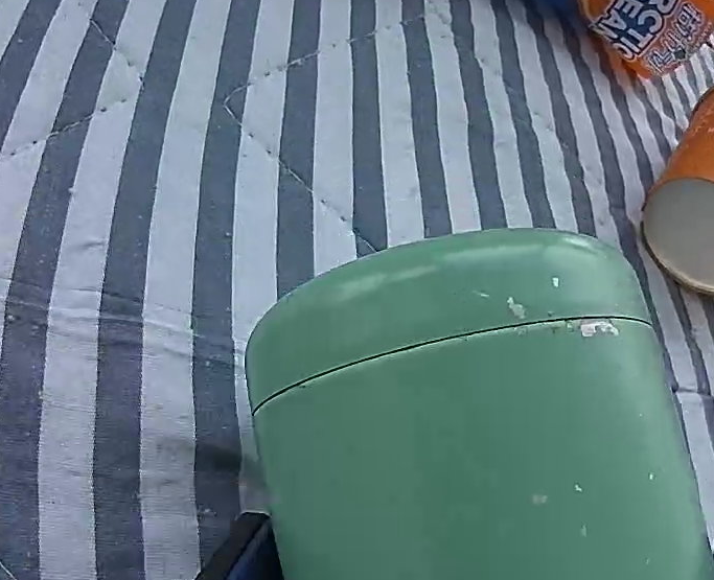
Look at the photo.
The actual distance between the surface at (486, 267) and the surface at (159, 24) is close to 14.4 centimeters.
Looking through the camera, the surface at (159, 24) is about 17.9 centimeters away.
In this photo, of the surface at (666, 126) and the surface at (486, 267), the one closer to the camera is the surface at (486, 267).
Of the two, the surface at (514, 327) and the surface at (216, 490), the one nearest the camera is the surface at (514, 327).
The distance between the camera and the surface at (137, 444) comes out to 12.5 centimeters.
The surface at (235, 552) sits 10.2 centimeters from the camera.
